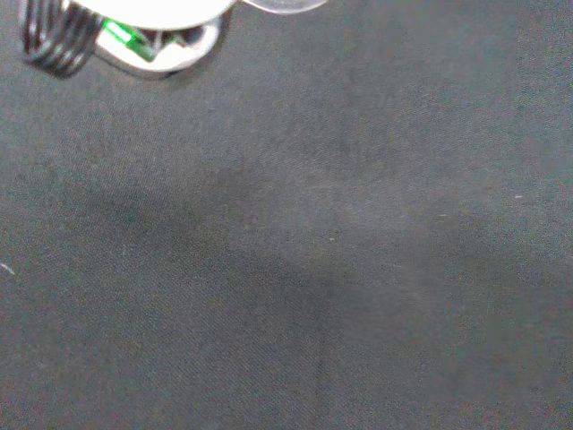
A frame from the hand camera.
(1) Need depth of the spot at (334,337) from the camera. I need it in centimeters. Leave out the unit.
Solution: 17.2
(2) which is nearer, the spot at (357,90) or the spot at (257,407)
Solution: spot at (257,407)
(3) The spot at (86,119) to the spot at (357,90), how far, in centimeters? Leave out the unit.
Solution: 10.4
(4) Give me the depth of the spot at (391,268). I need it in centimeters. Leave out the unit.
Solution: 18.6
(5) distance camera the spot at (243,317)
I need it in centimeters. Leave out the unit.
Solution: 17.1
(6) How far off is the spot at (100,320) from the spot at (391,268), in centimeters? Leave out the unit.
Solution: 9.5
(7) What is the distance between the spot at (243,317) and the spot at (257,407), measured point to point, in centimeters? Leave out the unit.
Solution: 2.7
